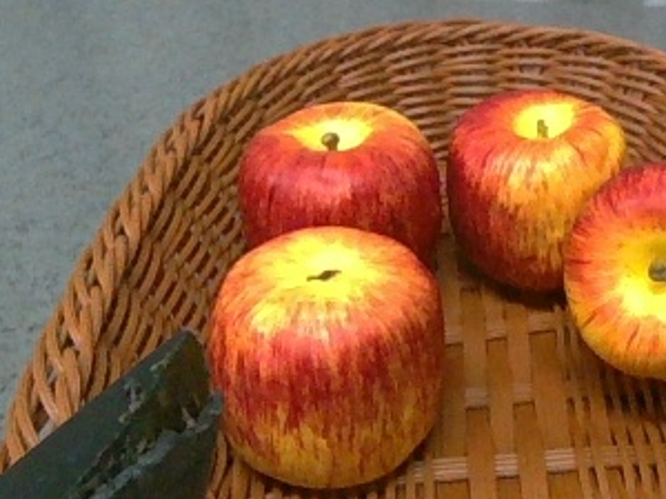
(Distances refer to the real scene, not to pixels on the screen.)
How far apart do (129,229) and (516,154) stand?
5.08 inches

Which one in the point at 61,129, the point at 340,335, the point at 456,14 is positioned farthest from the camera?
the point at 456,14

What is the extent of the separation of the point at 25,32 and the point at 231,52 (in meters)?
0.144

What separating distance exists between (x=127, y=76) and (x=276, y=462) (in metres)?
0.347

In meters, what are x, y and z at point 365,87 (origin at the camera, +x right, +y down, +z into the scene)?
(0.015, -0.075, 0.408)

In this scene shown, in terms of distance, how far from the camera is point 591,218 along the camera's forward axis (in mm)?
263

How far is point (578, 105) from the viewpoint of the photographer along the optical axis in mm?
318

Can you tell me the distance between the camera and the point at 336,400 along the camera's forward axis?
0.237 m

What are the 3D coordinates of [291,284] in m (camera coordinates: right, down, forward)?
(-0.010, 0.009, 0.249)

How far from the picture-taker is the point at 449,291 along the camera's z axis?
0.344m

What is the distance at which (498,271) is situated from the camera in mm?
323

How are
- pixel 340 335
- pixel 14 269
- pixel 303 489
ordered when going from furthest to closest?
pixel 14 269, pixel 303 489, pixel 340 335

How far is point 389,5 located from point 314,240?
1.332ft

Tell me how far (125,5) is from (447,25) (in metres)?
0.313

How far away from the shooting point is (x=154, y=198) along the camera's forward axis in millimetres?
310

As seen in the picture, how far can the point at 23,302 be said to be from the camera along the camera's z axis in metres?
0.374

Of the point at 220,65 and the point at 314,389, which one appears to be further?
the point at 220,65

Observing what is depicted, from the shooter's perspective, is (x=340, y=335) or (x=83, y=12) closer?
(x=340, y=335)

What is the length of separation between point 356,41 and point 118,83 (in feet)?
0.616

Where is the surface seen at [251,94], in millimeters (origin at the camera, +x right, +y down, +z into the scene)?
(-33, -65, 376)

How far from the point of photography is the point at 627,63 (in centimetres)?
38.3

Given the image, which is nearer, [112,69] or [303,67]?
[303,67]

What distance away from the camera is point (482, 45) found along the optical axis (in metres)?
0.408
